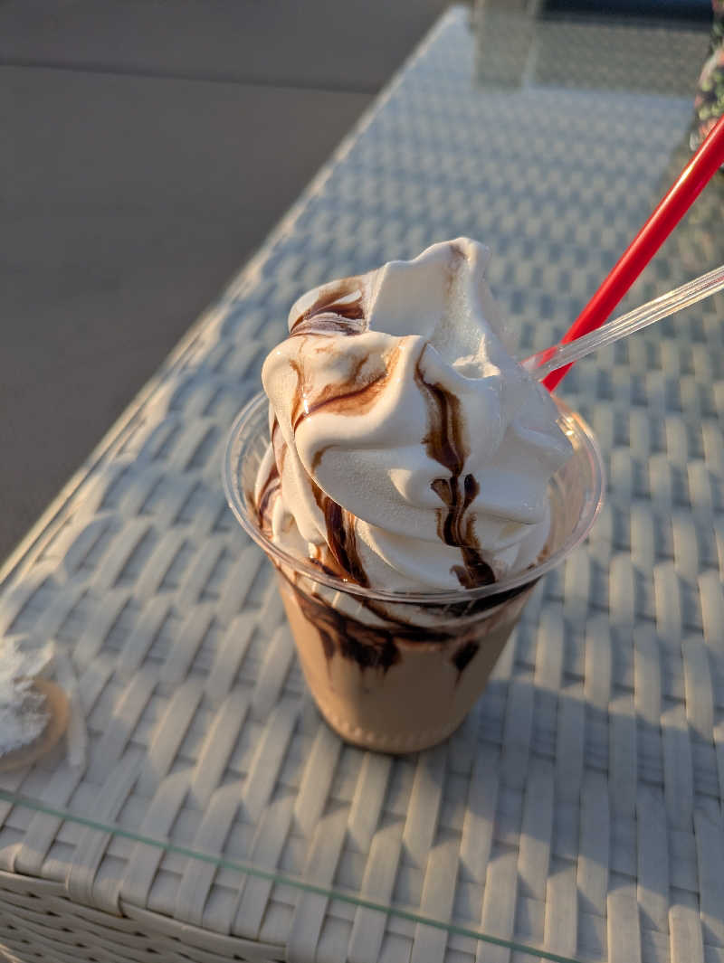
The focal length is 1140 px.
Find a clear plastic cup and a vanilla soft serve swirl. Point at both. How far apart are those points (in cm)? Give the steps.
Clear plastic cup: pixel (406, 634), depth ≈ 27.9 cm
Vanilla soft serve swirl: pixel (408, 429), depth ≈ 25.2 cm
Difference in the image plane ≈ 4.9 cm
Depth difference = 27.9 − 25.2 = 2.7 cm
Distance = √(difference in the image plane² + depth difference²) = √(4.9² + 2.7²) = 5.6 cm
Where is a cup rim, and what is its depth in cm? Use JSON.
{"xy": [413, 596], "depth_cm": 26.3}
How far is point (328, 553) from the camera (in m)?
0.276
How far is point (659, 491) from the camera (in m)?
0.396
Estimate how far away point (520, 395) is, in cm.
26.6
